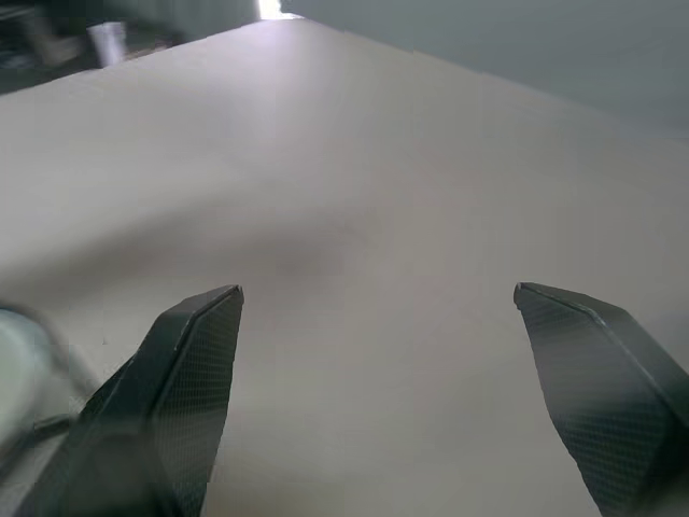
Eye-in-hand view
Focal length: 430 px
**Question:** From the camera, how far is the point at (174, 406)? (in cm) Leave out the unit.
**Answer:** 6.4

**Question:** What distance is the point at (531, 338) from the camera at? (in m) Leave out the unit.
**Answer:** 0.095

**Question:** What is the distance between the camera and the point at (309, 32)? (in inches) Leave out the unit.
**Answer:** 32.8

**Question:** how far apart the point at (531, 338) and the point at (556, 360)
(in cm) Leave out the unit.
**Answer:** 1.1

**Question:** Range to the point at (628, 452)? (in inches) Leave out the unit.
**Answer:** 2.6

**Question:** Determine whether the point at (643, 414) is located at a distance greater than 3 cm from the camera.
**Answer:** Yep

